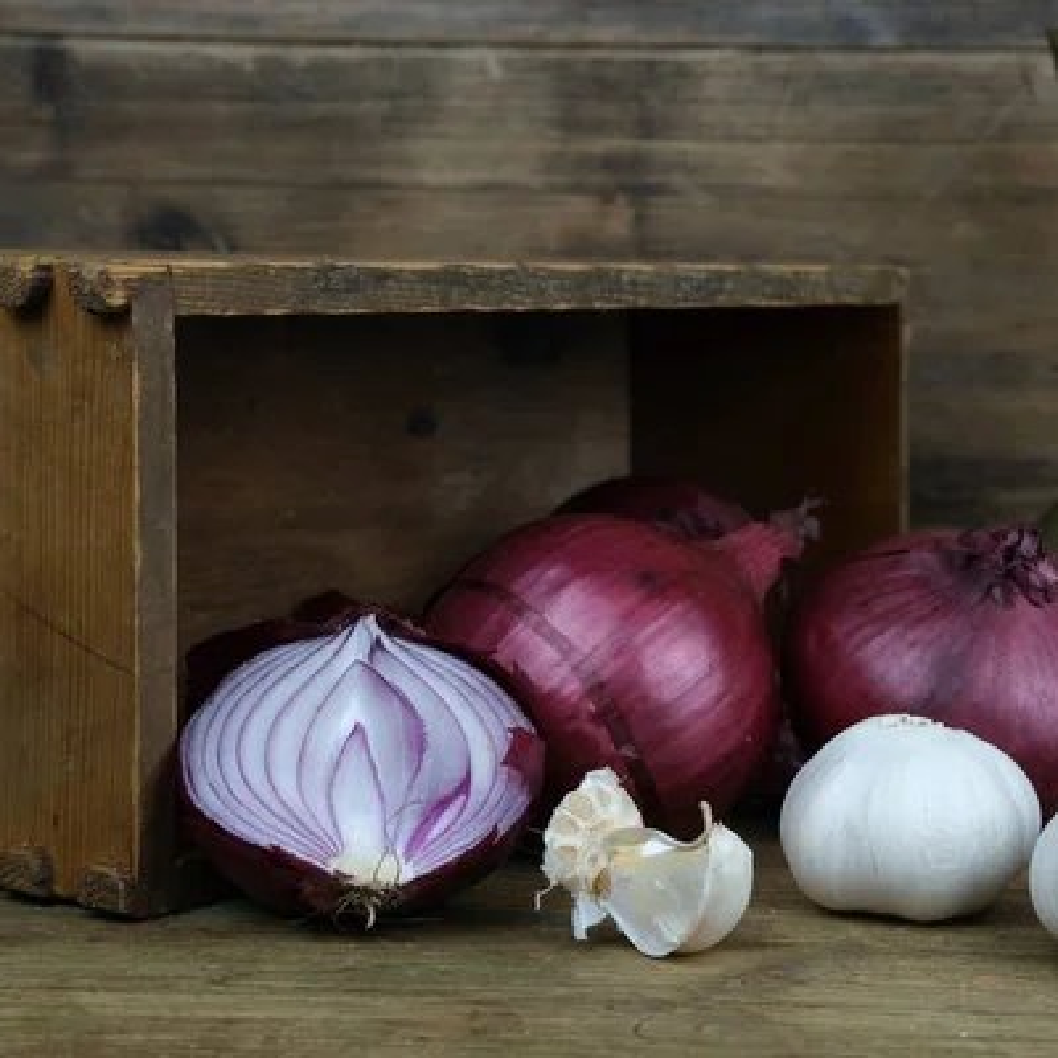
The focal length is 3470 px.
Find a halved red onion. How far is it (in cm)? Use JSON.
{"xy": [355, 765], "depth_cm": 72.2}
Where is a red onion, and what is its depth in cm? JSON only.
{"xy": [633, 651], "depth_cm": 78.3}
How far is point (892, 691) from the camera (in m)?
0.80
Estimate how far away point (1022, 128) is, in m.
1.00
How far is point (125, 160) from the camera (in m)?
1.02
